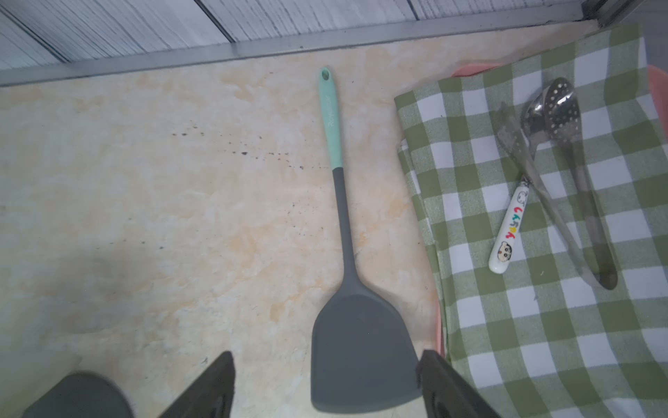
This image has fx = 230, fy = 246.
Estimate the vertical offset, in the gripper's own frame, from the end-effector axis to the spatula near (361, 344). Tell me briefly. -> It's 103 mm down in the gripper's frame.
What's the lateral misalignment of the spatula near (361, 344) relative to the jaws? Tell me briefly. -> Estimate: 28 mm right.
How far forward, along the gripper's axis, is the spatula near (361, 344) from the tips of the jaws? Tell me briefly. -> Something like 85 mm.
